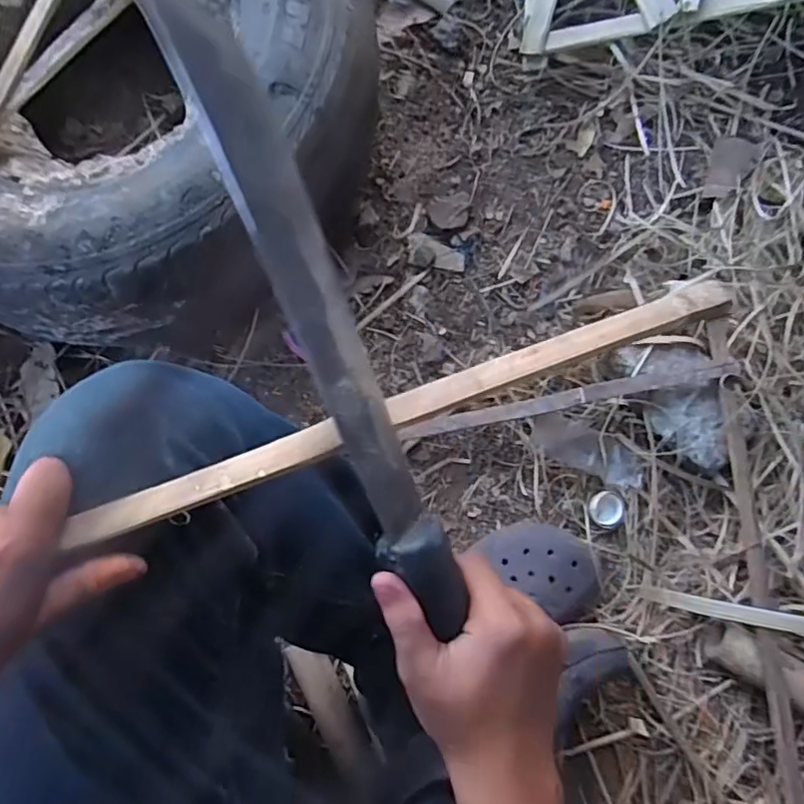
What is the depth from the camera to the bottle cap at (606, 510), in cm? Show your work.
Edge pixels: (606, 490), (606, 529)
Physical size parallel to the image plane ≈ 4.4 cm
Size in pixels = 529 - 490 = 39 px
Focal length ≈ 600 px
Distance from the camera = focal length × physical size / size in pixels = 600 × 4.4 / 39 = 67.7 cm
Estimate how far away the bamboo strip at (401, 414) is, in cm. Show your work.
Edge pixels: (61, 537), (725, 287)
Physical size parallel to the image plane ≈ 37.5 cm
Size in pixels = √((725 - 61)² + (537 - 287)²) = 710 px
Distance from the camera = focal length × physical size / size in pixels = 600 × 37.5 / 710 = 31.7 cm
